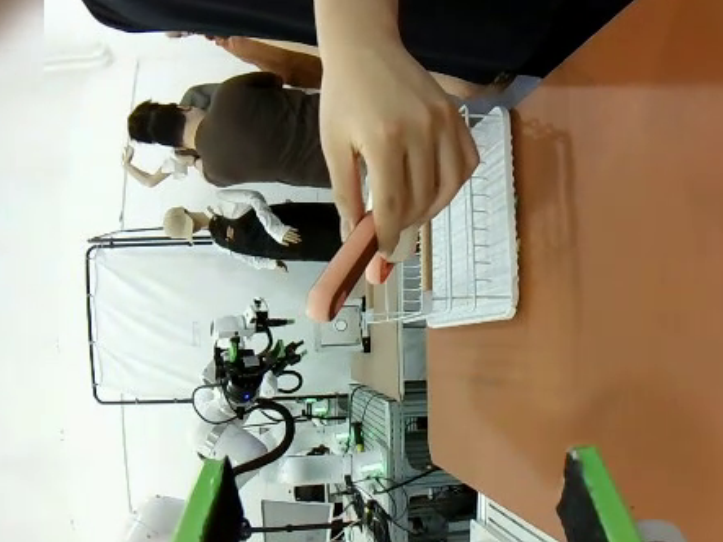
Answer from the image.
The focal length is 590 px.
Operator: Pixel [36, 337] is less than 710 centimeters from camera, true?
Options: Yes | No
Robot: Yes
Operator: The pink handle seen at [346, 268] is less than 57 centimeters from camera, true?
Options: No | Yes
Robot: Yes
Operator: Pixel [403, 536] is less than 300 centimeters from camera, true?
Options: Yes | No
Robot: Yes
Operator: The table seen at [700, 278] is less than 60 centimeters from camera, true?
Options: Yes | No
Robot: Yes
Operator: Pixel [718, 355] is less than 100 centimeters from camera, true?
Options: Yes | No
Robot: Yes
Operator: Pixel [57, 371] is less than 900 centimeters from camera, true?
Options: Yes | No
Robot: Yes
